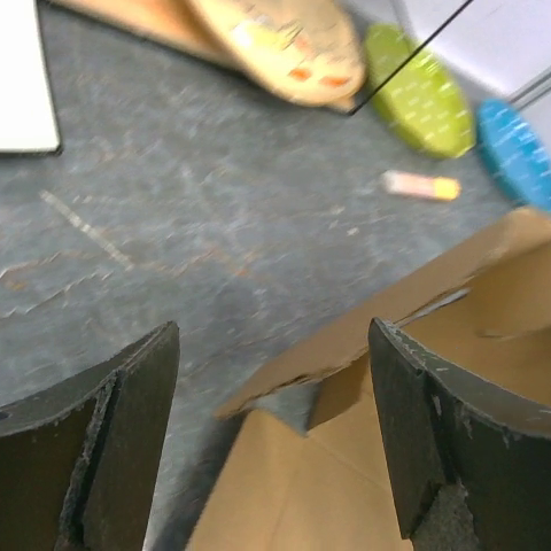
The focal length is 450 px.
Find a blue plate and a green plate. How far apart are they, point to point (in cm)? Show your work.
Blue plate: pixel (515, 157), depth ≈ 68.4 cm
Green plate: pixel (424, 106), depth ≈ 57.0 cm
Gap in the image plane ≈ 18.2 cm
Depth gap = 68.4 − 57.0 = 11.4 cm
Straight-line distance = √(gap in the image plane² + depth gap²) = √(18.2² + 11.4²) = 21.5 cm
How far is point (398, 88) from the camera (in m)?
0.547
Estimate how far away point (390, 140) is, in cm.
50.7
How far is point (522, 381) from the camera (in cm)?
28.4
